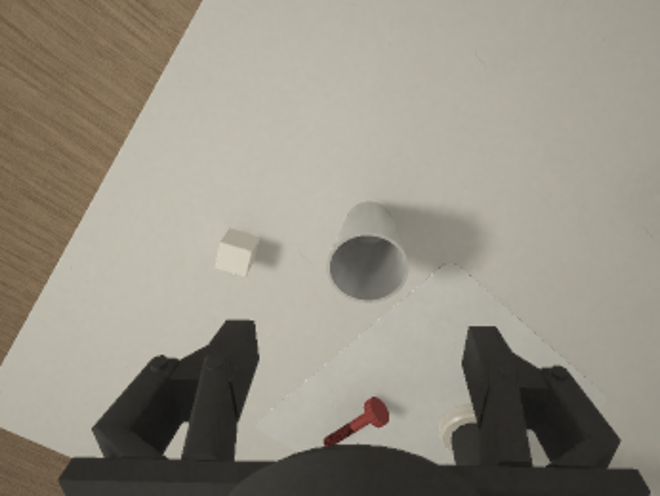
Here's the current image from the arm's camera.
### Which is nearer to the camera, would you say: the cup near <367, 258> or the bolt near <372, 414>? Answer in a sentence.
When the cup near <367, 258> and the bolt near <372, 414> are compared by distance to the camera, the closer is the cup.

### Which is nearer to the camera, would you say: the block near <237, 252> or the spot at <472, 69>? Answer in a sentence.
When the block near <237, 252> and the spot at <472, 69> are compared by distance to the camera, the closer is the spot at <472, 69>.

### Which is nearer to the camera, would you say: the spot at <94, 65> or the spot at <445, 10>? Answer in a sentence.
When the spot at <94, 65> and the spot at <445, 10> are compared by distance to the camera, the closer is the spot at <445, 10>.

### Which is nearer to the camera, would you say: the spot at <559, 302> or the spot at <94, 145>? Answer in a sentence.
When the spot at <559, 302> and the spot at <94, 145> are compared by distance to the camera, the closer is the spot at <559, 302>.

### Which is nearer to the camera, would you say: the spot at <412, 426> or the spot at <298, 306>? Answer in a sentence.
When the spot at <412, 426> and the spot at <298, 306> are compared by distance to the camera, the closer is the spot at <298, 306>.

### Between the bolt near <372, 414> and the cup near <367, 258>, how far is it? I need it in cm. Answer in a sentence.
A string stretched from the cup near <367, 258> to the bolt near <372, 414> would measure 23.0 centimetres.

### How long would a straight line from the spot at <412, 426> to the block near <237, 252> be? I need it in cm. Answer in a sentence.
The 3D distance between the spot at <412, 426> and the block near <237, 252> comes to 35.9 centimetres.

